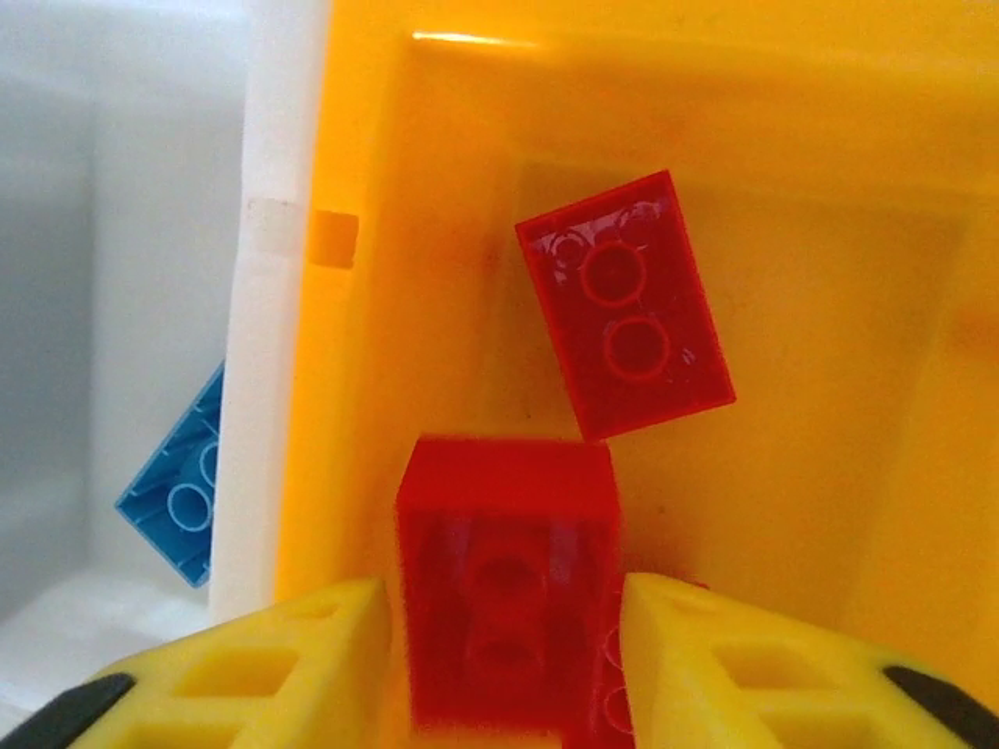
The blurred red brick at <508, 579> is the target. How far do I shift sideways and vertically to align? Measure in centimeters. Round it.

0 centimeters to the right; 1 centimeter up.

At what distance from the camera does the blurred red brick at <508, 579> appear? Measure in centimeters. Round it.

9 centimeters.

